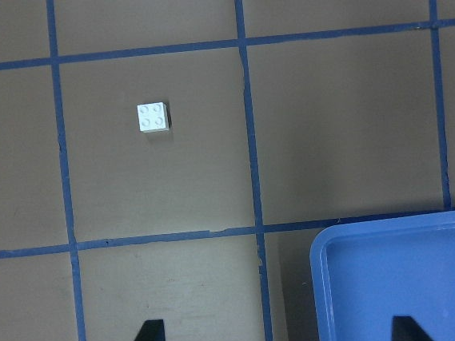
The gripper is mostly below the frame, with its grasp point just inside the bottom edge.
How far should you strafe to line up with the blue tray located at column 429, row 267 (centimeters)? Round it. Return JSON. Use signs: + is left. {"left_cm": -22}
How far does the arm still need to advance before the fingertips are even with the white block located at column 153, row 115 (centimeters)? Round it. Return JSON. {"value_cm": 31}
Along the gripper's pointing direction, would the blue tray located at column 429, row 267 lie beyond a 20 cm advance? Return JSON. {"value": true}
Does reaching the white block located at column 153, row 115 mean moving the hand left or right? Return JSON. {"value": "left"}
